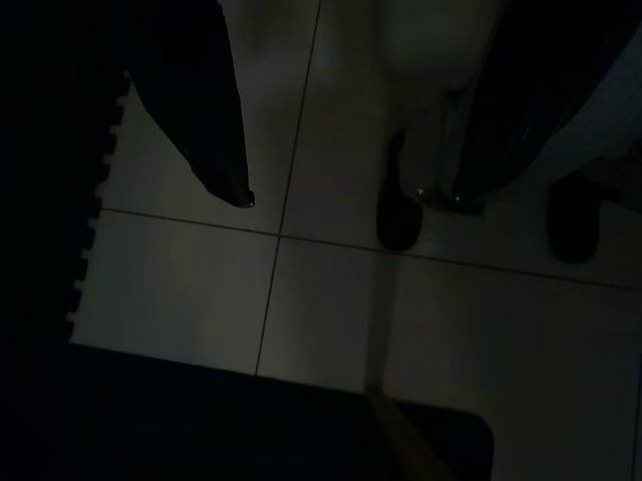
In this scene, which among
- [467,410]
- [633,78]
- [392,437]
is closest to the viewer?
[633,78]

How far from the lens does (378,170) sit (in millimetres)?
668

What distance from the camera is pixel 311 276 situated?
0.66 meters

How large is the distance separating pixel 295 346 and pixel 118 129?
1.661 ft

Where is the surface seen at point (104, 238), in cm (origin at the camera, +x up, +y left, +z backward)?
(1.5, 38.3, -69.8)

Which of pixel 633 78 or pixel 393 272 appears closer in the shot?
pixel 633 78

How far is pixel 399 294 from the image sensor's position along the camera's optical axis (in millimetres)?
648

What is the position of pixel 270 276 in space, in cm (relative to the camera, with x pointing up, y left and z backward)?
(-4.9, 8.5, -66.9)

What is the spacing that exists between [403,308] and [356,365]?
0.396 ft

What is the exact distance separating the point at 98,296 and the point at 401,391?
21.28 inches

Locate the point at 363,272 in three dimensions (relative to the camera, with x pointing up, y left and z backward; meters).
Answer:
(-0.041, -0.070, -0.656)

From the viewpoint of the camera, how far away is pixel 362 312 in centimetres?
65.1

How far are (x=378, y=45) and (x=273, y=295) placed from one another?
1.530 feet

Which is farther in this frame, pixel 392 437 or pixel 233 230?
pixel 233 230

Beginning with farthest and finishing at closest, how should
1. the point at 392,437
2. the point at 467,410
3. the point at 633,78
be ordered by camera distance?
the point at 467,410, the point at 392,437, the point at 633,78

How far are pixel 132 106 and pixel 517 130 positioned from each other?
787 mm

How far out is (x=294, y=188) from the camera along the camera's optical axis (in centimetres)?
68.0

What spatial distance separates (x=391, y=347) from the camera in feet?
2.11

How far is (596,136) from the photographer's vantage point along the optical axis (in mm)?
169

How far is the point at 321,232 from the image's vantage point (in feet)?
2.19

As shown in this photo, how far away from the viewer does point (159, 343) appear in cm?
67.3

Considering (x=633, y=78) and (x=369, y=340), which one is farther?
(x=369, y=340)

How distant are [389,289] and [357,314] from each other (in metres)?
0.07
